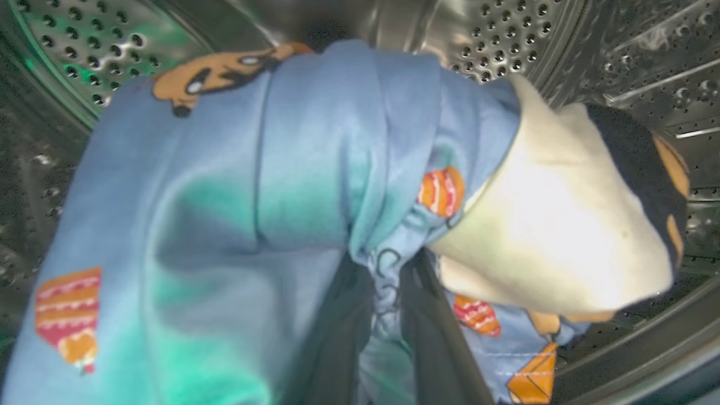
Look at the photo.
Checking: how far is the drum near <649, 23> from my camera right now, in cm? 22.4 cm.
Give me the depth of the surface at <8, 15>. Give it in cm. Approximately 25.3 cm.
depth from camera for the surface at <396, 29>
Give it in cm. The surface at <396, 29> sits about 28.5 cm away.
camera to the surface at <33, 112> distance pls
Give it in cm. Close to 28.9 cm.
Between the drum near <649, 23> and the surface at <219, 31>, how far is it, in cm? Looks like 32.8 cm.
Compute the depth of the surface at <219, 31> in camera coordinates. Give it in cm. It's about 28.0 cm away.
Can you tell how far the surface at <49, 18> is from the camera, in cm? Looks like 26.5 cm.
